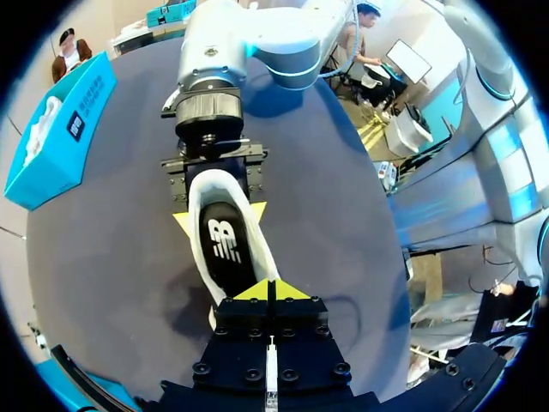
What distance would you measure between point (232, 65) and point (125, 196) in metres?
0.258

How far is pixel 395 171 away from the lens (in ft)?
3.007

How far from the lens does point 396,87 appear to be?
1.401 m

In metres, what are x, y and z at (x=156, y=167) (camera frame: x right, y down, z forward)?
(-0.198, -0.072, 0.258)

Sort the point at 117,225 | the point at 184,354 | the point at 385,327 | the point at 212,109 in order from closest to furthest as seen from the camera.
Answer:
1. the point at 212,109
2. the point at 184,354
3. the point at 117,225
4. the point at 385,327

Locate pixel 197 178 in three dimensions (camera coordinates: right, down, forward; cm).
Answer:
(-6.7, -2.8, 15.0)

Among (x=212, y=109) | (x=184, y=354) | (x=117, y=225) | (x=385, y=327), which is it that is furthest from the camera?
(x=385, y=327)

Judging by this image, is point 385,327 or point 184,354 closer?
point 184,354

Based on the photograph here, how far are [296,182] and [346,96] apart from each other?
2041 mm

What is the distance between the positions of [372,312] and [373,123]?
81.63 inches

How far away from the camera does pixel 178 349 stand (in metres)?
0.185

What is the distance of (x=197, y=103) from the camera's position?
0.127 m

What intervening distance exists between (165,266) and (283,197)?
21.2cm

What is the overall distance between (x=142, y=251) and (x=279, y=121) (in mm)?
343

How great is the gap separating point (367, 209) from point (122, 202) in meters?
0.452

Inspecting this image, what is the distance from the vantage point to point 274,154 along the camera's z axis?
0.313 metres

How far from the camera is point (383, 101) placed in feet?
5.408

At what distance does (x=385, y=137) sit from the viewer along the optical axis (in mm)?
1643

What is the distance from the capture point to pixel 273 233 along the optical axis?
27.2 centimetres

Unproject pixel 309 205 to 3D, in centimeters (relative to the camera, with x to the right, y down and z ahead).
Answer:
(6.1, -0.8, 29.9)

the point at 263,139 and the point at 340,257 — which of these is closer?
the point at 340,257

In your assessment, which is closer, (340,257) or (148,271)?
(148,271)

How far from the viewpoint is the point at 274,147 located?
0.318 meters
